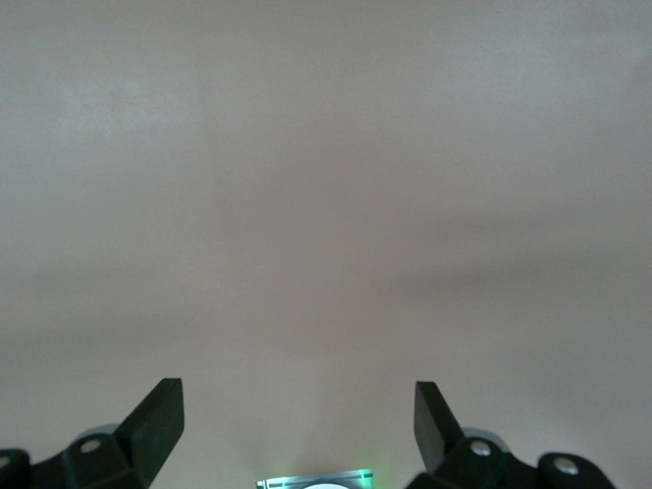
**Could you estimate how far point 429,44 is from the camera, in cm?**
49.5 centimeters

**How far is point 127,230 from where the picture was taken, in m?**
0.540 meters

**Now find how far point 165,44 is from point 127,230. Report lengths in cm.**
24.8 centimeters

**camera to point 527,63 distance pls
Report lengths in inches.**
19.8 inches

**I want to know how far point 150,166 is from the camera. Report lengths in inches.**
20.5 inches

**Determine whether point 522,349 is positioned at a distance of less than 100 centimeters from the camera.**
yep

